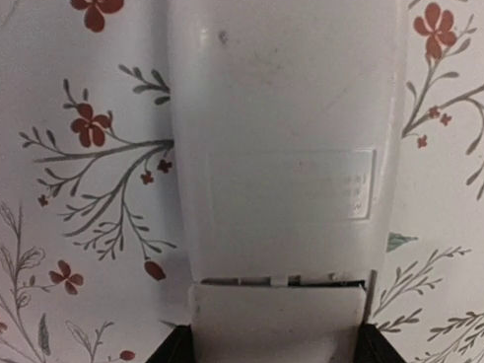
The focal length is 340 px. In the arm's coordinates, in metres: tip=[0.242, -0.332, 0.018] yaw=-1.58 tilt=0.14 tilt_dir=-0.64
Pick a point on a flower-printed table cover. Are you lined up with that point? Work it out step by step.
Flower-printed table cover: at (76, 268)
Where the gripper would land: (275, 343)
Offset right in the image ≈ -0.067 m
Offset up in the image ≈ 0.015 m
Image right, in the arm's axes = (cos(yaw), sin(yaw)) = (cos(-1.58), sin(-1.58)) = (-0.009, -1.000)
Image up, in the arm's axes = (-sin(yaw), cos(yaw)) = (1.000, -0.009)
Move = offset right * image right + offset up * image up = -0.067 * (-0.009, -1.000) + 0.015 * (1.000, -0.009) = (0.016, 0.067) m
Target = tip + move = (0.242, -0.332) + (0.016, 0.067) = (0.258, -0.265) m
Length of the move = sqrt(0.016^2 + 0.067^2) = 0.069 m
Lined up (within 0.02 m)? 0.069 >= 0.02, so no
